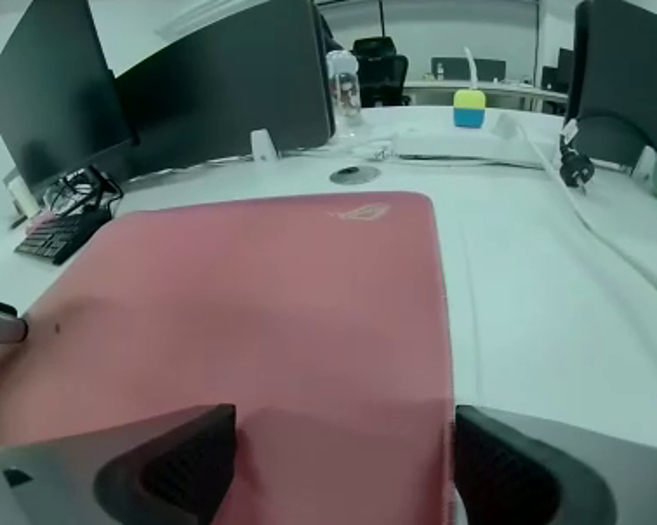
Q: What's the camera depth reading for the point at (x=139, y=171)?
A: Maybe 22.3 inches.
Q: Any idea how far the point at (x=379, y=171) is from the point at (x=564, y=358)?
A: That's roughly 11.2 inches.
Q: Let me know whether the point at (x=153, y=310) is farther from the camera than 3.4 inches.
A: Yes.
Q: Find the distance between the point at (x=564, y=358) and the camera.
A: About 4.1 inches.
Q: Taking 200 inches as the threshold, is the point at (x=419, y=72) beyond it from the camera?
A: No.
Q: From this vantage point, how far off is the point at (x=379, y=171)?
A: Depth: 12.9 inches.
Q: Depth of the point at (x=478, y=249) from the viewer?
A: Its depth is about 7.2 inches.
